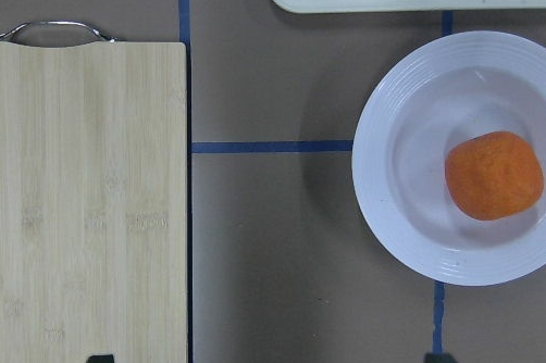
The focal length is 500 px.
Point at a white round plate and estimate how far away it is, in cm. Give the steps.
Position in the image: (468, 86)
Endpoints: (461, 33), (461, 284)
Size in the image = 284 − 33 = 251 px
Physical size ≈ 21.9 cm
Depth = focal length × physical size ÷ size in the image = 500 × 21.9 ÷ 251 = 43.6 cm
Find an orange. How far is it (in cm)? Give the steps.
Position in the image: (495, 178)
Endpoints: (480, 136), (507, 215)
Size in the image = √((507 − 480)² + (215 − 136)²) = 83 px
Physical size ≈ 6.8 cm
Depth = focal length × physical size ÷ size in the image = 500 × 6.8 ÷ 83 = 41.0 cm
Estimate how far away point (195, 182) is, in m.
0.47
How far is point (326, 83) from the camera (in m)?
0.46
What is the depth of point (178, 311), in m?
0.46
